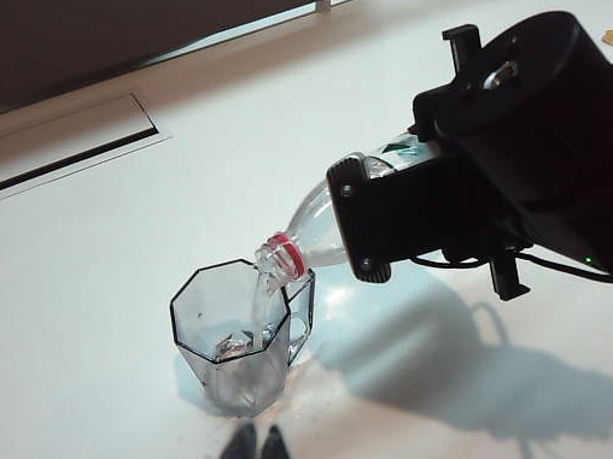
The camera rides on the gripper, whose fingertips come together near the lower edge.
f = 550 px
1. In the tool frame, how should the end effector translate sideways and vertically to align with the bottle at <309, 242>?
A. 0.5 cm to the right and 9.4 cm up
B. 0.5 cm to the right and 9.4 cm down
B
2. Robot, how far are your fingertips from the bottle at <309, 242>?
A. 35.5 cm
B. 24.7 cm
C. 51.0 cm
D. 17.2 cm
B
